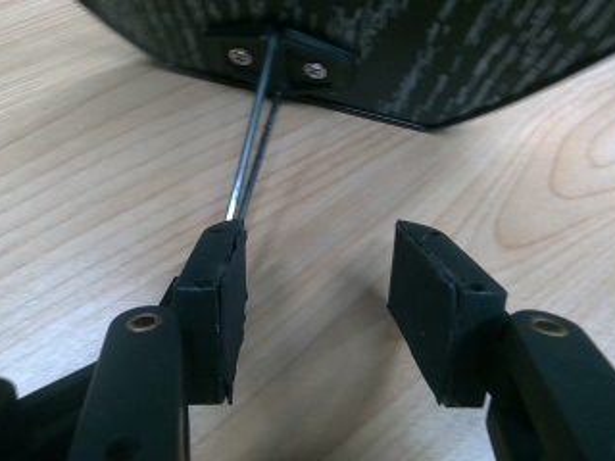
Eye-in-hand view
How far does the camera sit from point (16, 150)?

Approximately 0.126 m.

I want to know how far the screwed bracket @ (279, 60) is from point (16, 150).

Approximately 0.089 m.

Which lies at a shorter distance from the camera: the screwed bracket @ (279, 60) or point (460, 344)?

Point (460, 344).

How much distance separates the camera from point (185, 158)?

Approximately 0.131 m.

